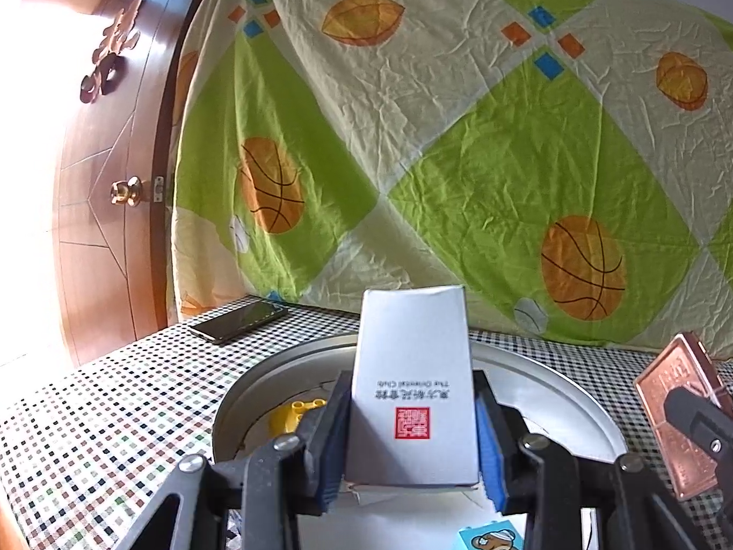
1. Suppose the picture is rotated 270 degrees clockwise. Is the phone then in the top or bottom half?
bottom
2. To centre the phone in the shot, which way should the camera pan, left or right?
left
